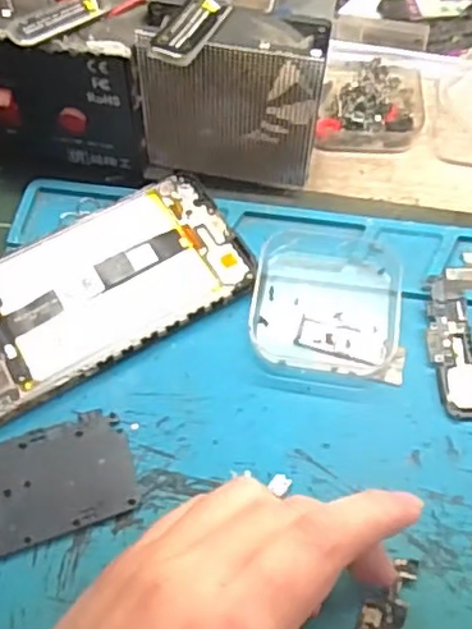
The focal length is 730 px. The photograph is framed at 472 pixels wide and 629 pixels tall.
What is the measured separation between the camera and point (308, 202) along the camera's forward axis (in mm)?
364

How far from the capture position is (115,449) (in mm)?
297

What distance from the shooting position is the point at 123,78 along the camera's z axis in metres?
0.307

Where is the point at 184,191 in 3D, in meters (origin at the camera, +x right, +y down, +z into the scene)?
(-0.025, -0.060, 0.348)

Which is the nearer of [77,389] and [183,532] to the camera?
[183,532]

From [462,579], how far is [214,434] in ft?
0.351

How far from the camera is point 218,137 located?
34.3 cm

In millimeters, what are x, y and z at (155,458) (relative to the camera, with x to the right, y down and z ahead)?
(-32, 57, 296)

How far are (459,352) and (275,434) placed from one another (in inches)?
3.41

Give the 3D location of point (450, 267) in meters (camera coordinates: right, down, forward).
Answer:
(0.100, -0.022, 0.338)

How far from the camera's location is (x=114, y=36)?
29.8 centimetres

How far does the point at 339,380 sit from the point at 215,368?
5.3 cm

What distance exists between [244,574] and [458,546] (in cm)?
10.4

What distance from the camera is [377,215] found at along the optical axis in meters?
0.359

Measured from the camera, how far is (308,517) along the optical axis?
226 millimetres

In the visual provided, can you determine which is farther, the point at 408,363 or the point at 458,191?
the point at 458,191

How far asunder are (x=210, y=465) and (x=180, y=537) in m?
0.058

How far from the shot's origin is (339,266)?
1.096 feet

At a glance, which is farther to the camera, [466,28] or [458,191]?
[466,28]

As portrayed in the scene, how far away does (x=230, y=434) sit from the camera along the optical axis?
0.301 m

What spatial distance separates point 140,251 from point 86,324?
0.134 feet

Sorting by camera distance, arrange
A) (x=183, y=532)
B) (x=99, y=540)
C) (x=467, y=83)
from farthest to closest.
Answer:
(x=467, y=83) → (x=99, y=540) → (x=183, y=532)

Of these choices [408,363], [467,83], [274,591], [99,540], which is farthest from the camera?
[467,83]
